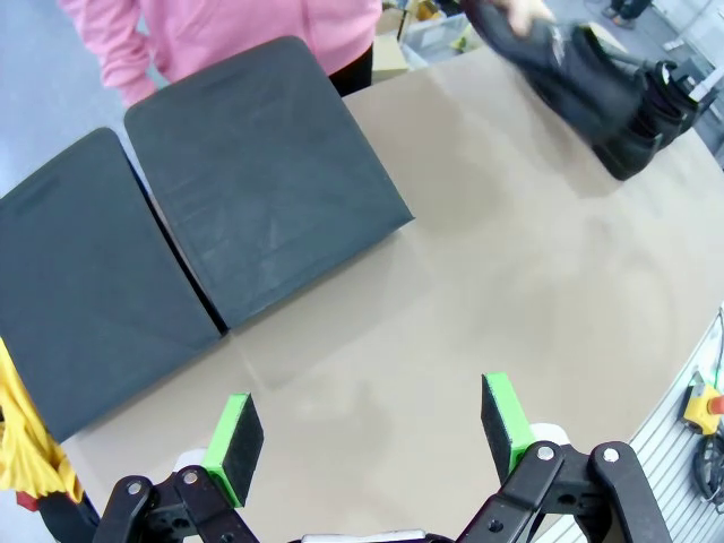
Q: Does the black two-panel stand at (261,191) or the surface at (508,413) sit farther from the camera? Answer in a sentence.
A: In this photo, of the black two-panel stand at (261,191) and the surface at (508,413), the more distant one is the black two-panel stand at (261,191).
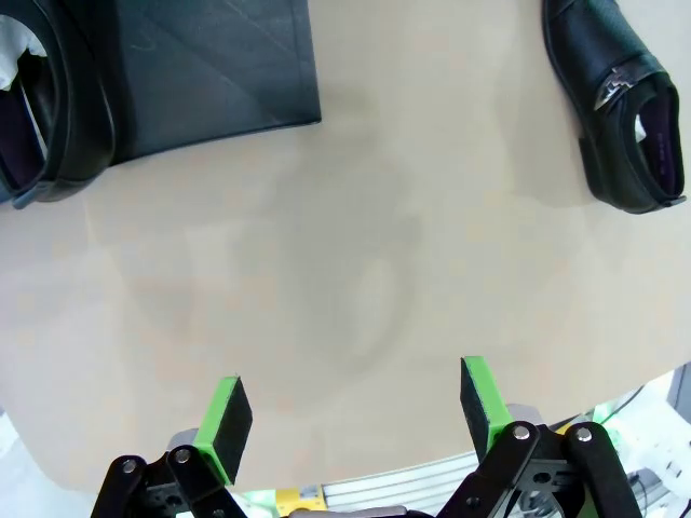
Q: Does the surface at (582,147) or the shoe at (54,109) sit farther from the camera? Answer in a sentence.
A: In this photo, of the surface at (582,147) and the shoe at (54,109), the more distant one is the surface at (582,147).
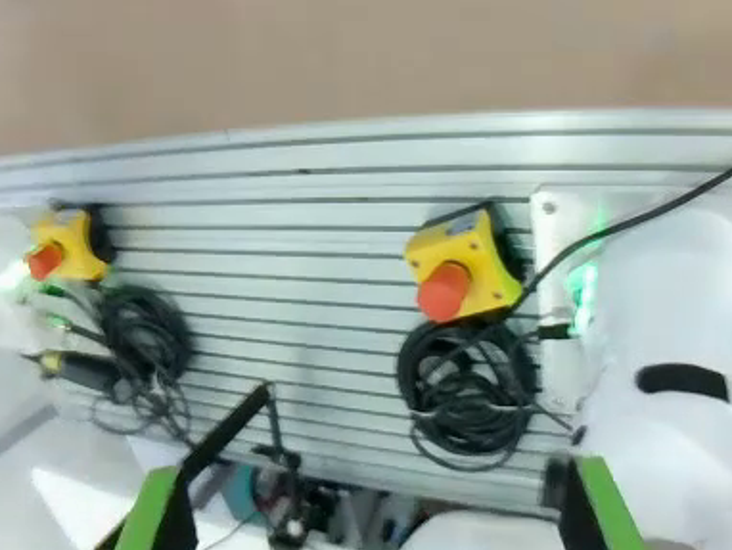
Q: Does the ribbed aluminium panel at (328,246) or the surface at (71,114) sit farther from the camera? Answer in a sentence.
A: In this photo, of the ribbed aluminium panel at (328,246) and the surface at (71,114), the more distant one is the ribbed aluminium panel at (328,246).
